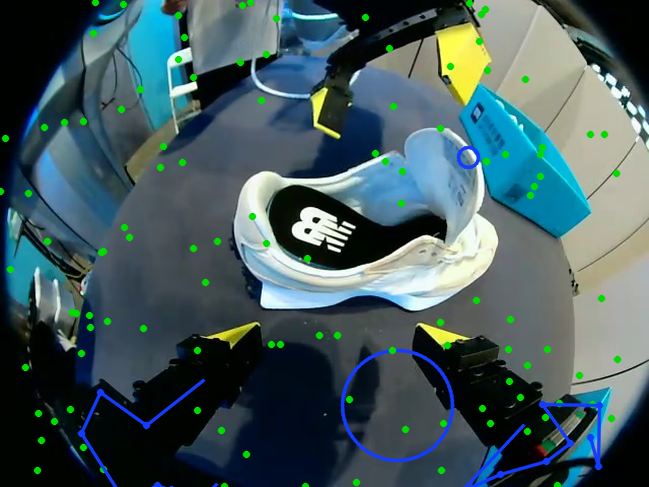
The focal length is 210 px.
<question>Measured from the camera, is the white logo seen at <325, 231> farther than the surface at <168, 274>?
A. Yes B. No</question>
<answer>B</answer>
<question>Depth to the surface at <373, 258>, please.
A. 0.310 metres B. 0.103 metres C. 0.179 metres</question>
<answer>C</answer>
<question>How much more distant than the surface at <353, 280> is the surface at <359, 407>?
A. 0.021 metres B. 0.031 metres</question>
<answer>B</answer>
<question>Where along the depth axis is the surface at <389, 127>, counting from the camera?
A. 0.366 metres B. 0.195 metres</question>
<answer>A</answer>
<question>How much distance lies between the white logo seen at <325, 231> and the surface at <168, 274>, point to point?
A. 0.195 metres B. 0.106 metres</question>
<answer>A</answer>
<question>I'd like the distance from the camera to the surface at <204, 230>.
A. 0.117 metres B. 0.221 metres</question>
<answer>B</answer>
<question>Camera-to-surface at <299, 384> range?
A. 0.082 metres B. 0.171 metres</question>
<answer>B</answer>
